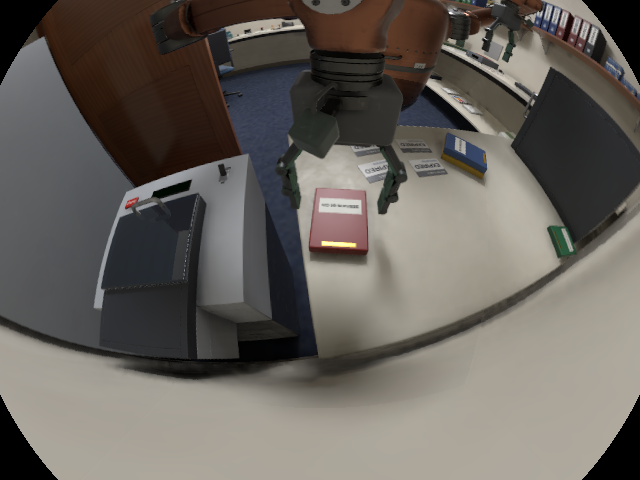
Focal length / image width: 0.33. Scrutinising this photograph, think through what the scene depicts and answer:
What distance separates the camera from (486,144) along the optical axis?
493 mm

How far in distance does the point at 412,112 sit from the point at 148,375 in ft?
8.515

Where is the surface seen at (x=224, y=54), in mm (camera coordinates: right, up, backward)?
(-1012, 1966, -1502)

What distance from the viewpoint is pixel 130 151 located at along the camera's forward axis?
99.2 centimetres

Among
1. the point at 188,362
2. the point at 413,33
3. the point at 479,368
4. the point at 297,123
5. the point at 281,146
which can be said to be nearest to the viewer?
the point at 479,368

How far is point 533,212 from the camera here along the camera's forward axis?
363 mm

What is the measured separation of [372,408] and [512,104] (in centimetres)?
277.1

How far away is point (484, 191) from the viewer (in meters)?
0.391

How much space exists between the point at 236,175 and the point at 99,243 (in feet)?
1.836

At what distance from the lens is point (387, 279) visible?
30.5cm

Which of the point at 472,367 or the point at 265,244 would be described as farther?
the point at 265,244

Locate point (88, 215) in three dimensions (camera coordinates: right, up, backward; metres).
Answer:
(-0.719, 0.076, -0.380)

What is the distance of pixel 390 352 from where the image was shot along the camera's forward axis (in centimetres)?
34.6

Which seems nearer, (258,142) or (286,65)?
(258,142)

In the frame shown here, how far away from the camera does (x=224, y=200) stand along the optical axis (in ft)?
1.190

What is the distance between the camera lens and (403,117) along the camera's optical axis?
1.790 m

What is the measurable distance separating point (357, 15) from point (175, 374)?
49.4cm

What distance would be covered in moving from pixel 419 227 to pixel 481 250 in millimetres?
136

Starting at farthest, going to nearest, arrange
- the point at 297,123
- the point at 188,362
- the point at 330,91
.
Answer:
the point at 188,362, the point at 330,91, the point at 297,123

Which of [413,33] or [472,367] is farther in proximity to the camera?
[413,33]

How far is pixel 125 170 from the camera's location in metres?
1.106

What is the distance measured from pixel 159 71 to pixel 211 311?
4.119ft

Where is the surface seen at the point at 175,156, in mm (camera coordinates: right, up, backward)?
(-995, 575, -1163)
